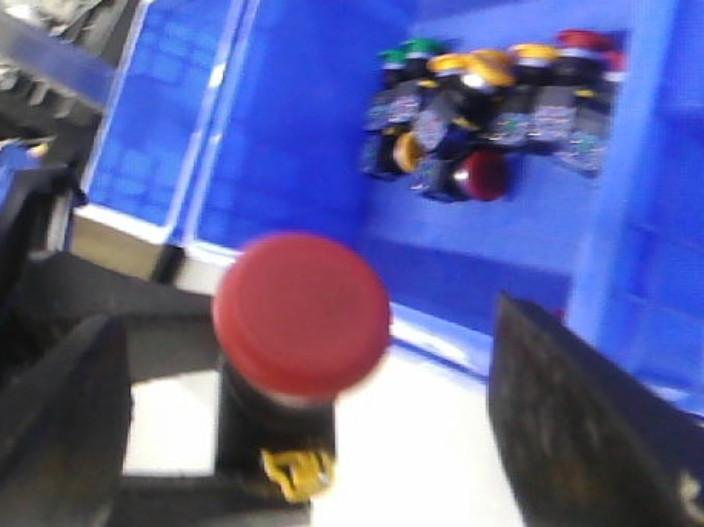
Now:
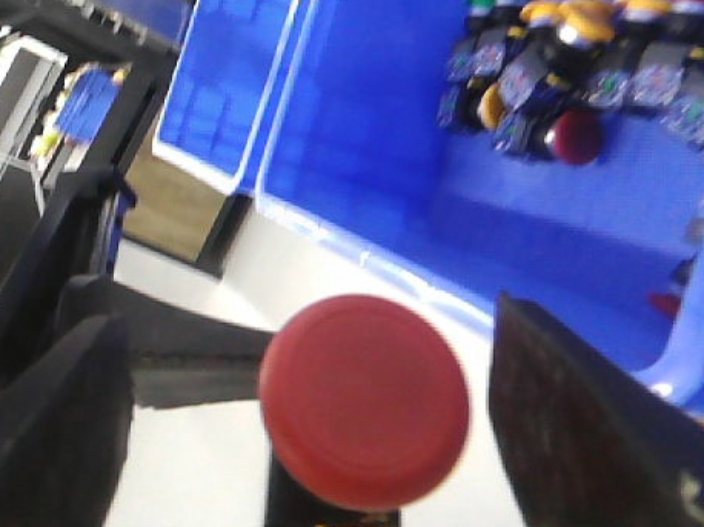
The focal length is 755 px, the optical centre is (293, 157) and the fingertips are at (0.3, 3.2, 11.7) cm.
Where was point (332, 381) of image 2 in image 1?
[273, 298]
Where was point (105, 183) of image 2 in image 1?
[58, 181]
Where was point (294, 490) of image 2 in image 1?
[239, 417]
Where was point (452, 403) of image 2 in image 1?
[376, 312]
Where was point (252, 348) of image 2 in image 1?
[204, 307]
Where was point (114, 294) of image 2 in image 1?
[73, 265]
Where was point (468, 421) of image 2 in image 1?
[386, 327]
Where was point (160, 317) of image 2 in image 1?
[116, 284]
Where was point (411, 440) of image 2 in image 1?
[340, 340]
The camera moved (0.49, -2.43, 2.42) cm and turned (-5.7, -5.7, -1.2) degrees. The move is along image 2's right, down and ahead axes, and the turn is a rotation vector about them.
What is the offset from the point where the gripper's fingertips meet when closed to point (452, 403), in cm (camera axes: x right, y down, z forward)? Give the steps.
Match in image 1: (376, 312)
Lens distortion: small
With the camera's turn undone = (376, 312) rotated by (5.7, 5.7, 1.2) degrees = (449, 239)
Disparity in y = 239 - 403 = -164 px
Pixels from centre = 239 - 157 = 82 px
Depth = (focal length · move down - pixels from centre · move ahead) / disparity = (755 · (-2.43) - 82 · 2.42) / (-164) = (-1834.65 - 198.44) / (-164) = -2033.09 / (-164) = 12.4 cm
Right of the camera = (x - centre x) · depth / focal length = (452 - 293) · 12.4 / 755 = 2.6 cm
Down from the camera = (y - centre y) · depth / focal length = (403 - 157) · 12.4 / 755 = 4.0 cm
Offset = (right, down, depth) - fingertips = (2.6, 4.0, 12.4) - (0.3, 3.2, 11.7) = (2.3, 0.8, 0.7) cm
Between the fingers? maybe
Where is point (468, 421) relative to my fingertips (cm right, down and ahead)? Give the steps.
Match in image 1: (386, 327)
Lens distortion: small
With the camera's turn undone = (386, 327) rotated by (5.7, 5.7, 1.2) degrees = (458, 254)
Disparity in y = 254 - 421 = -167 px
Pixels from centre = 254 - 157 = 97 px
Depth = (focal length · move down - pixels from centre · move ahead) / disparity = (755 · (-2.43) - 97 · 2.42) / (-167) = (-1834.65 - 234.74) / (-167) = -2069.39 / (-167) = 12.4 cm
Right of the camera = (x - centre x) · depth / focal length = (468 - 293) · 12.4 / 755 = 2.9 cm
Down from the camera = (y - centre y) · depth / focal length = (421 - 157) · 12.4 / 755 = 4.3 cm
Offset = (right, down, depth) - fingertips = (2.9, 4.3, 12.4) - (0.3, 3.2, 11.7) = (2.6, 1.1, 0.7) cm
Between the fingers? maybe
